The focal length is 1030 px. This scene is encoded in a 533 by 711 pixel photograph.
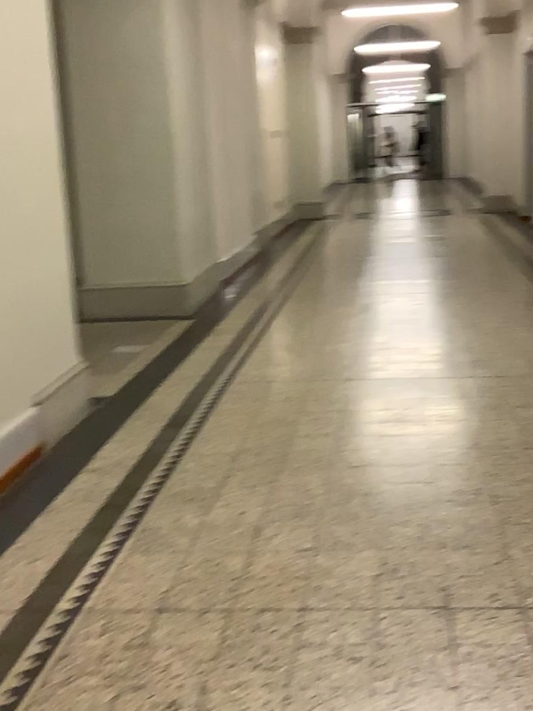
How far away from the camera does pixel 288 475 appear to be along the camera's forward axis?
13.0 ft

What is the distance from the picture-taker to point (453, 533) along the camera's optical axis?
332 cm

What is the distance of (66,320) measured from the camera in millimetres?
5057

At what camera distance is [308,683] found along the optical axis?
251 cm

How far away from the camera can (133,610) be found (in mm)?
2949

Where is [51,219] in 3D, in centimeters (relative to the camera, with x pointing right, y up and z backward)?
(-100, 64, -484)

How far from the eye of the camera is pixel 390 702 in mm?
2402

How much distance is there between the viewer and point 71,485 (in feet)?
13.0

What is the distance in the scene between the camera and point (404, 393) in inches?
195

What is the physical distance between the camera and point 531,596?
286 cm
